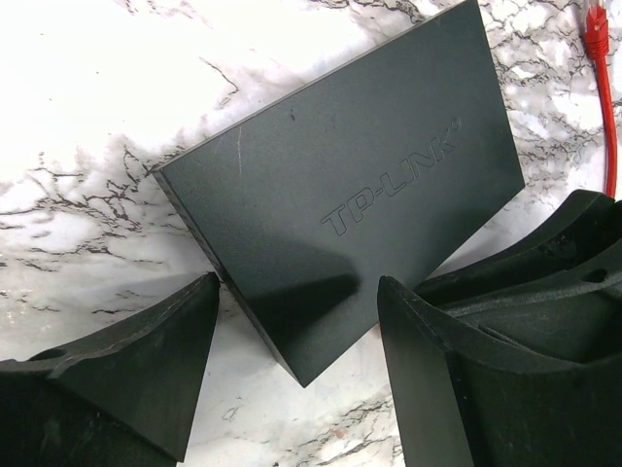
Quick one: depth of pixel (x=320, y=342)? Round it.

approximately 0.15 m

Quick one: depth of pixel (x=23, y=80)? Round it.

approximately 0.12 m

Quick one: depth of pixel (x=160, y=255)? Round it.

approximately 0.14 m

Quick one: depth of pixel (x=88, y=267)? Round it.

approximately 0.13 m

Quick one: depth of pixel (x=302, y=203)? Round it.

approximately 0.14 m

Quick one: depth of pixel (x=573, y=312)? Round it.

approximately 0.16 m

